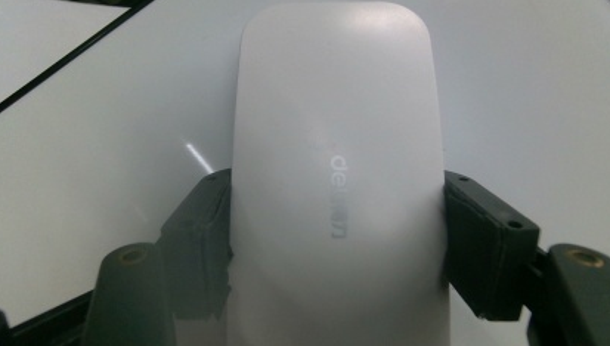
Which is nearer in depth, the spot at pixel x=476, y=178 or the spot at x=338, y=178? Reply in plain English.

Of the two, the spot at pixel x=476, y=178 and the spot at x=338, y=178, the one nearest the camera is the spot at x=338, y=178.

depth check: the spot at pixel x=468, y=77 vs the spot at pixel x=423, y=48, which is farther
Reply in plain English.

Comparing how far the spot at pixel x=468, y=77 and the spot at pixel x=423, y=48 are from the camera, the farther is the spot at pixel x=468, y=77.

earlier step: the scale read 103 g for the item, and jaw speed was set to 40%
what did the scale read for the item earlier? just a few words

103 g

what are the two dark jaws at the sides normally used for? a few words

gripping and holding things

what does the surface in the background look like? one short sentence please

it's a smooth, shiny, whitish surface.

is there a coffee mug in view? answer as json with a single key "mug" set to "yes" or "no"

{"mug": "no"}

